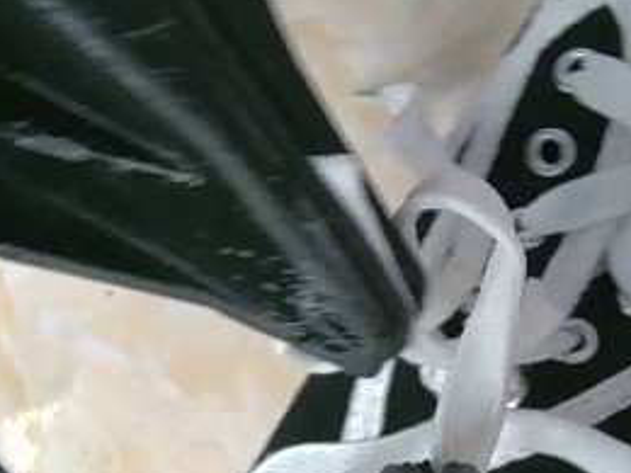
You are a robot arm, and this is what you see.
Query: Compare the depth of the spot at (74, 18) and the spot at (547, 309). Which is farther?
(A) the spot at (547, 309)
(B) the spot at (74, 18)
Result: (A)
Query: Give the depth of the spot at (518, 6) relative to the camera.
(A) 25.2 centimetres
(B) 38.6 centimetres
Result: (A)
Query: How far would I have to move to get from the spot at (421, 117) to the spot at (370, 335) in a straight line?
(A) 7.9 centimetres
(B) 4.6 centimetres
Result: (A)
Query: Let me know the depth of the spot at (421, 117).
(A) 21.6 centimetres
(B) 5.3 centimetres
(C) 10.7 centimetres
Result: (A)
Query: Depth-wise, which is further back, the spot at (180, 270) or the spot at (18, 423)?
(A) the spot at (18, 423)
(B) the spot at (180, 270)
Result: (A)
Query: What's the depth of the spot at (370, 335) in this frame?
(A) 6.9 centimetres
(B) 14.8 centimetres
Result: (B)
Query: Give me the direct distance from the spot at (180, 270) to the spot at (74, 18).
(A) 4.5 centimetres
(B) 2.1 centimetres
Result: (A)
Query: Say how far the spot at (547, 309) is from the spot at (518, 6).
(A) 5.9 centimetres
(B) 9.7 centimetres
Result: (B)
